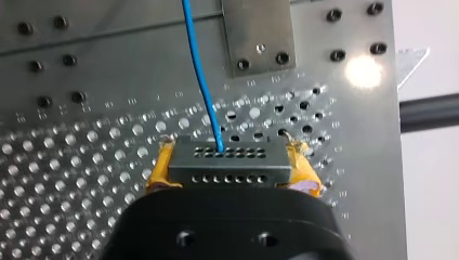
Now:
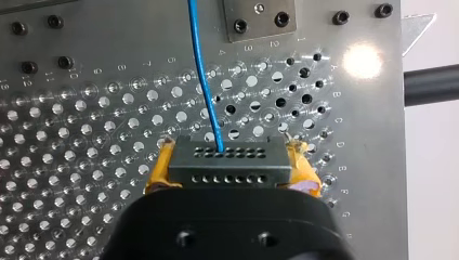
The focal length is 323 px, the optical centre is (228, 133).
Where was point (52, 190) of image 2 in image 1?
[64, 215]
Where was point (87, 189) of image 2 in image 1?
[97, 213]
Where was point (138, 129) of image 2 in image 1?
[146, 158]
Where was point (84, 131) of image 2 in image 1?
[96, 160]
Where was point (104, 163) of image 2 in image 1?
[114, 189]
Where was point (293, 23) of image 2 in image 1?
[293, 60]
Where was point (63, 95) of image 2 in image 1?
[76, 127]
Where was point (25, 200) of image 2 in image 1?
[38, 225]
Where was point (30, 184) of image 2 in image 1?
[43, 210]
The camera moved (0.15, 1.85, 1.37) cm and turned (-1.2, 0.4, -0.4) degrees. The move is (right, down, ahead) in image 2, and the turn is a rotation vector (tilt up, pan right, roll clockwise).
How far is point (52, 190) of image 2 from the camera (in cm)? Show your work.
Match in image 1: (64, 215)
Lens distortion: small
Corrected for the turn = (64, 215) rotated by (1.2, -0.4, 0.4) degrees = (61, 207)
Shift in y = 207 − 190 = 17 px
Pixels from centre = 207 − 133 = 74 px
Depth = (focal length × move down − pixels from centre × move ahead) / shift = (323 × 1.85 − 74 × 1.37) / 17 = (597.55 − 101.38) / 17 = 496.17 / 17 = 29.2 cm
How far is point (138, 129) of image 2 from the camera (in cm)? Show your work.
Match in image 1: (146, 158)
Lens distortion: small
Corrected for the turn = (146, 158) rotated by (1.2, -0.4, 0.4) degrees = (144, 151)
Shift in y = 151 − 129 = 22 px
Pixels from centre = 151 − 133 = 18 px
Depth = (focal length × move down − pixels from centre × move ahead) / shift = (323 × 1.85 − 18 × 1.37) / 22 = (597.55 − 24.66) / 22 = 572.89 / 22 = 26.0 cm
